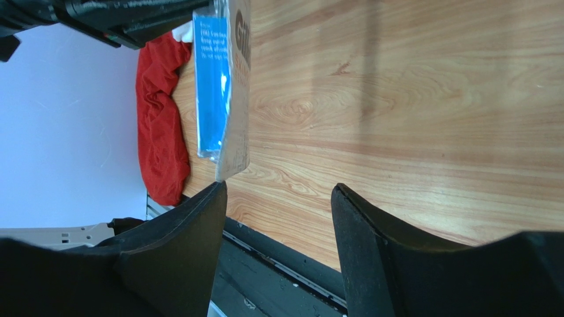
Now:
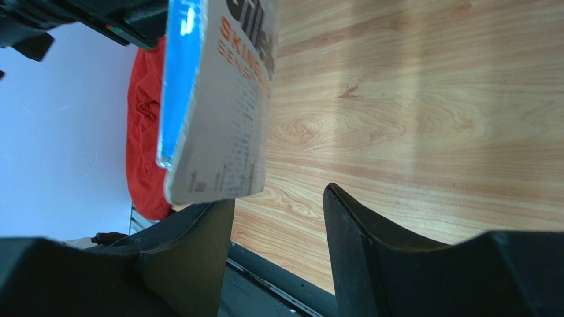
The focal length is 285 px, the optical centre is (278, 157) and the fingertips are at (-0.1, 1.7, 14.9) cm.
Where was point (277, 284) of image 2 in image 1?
[282, 261]
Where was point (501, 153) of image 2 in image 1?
[488, 121]
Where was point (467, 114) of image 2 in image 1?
[455, 84]
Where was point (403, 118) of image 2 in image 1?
[393, 92]
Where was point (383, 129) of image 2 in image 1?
[374, 104]
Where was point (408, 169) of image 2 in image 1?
[399, 142]
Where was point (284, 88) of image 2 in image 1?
[280, 69]
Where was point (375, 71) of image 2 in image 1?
[365, 45]
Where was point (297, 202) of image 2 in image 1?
[296, 181]
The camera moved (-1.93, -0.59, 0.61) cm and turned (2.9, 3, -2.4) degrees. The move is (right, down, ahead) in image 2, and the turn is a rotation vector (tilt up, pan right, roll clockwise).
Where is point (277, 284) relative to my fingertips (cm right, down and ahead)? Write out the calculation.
Same point in image 1: (282, 261)
Lens distortion: small
Without the rotation = (282, 261) rotated by (-2.9, -3, 2.4) degrees = (262, 278)
Shift in x = 262 − 277 = -15 px
Pixels from centre = 262 − 278 = -16 px
Depth = (focal length × move right − pixels from centre × move ahead) ÷ shift = (285 × (-1.93) − (-16) × 0.61) ÷ (-15) = (-550.05 − (-9.76)) ÷ (-15) = -540.29 ÷ (-15) = 36.0 cm
Right of the camera ≈ -0.1 cm
Down from the camera ≈ 16.2 cm
From the fingertips = (right, down, depth) − fingertips = (-0.1, 16.2, 36.0) − (-0.1, 1.7, 14.9) = (0.0, 14.5, 21.1) cm
Between the fingers? no
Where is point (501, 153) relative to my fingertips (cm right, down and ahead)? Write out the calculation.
Same point in image 1: (488, 121)
Lens distortion: small
Without the rotation = (488, 121) rotated by (-2.9, -3, 2.4) degrees = (466, 145)
Shift in x = 466 − 501 = -35 px
Pixels from centre = 466 − 278 = 188 px
Depth = (focal length × move right − pixels from centre × move ahead) ÷ shift = (285 × (-1.93) − 188 × 0.61) ÷ (-35) = (-550.05 − 114.68) ÷ (-35) = -664.73 ÷ (-35) = 19.0 cm
Right of the camera ≈ 15.1 cm
Down from the camera ≈ -0.3 cm
From the fingertips = (right, down, depth) − fingertips = (15.1, -0.3, 19.0) − (-0.1, 1.7, 14.9) = (15.2, -2.0, 4.1) cm
Between the fingers? no
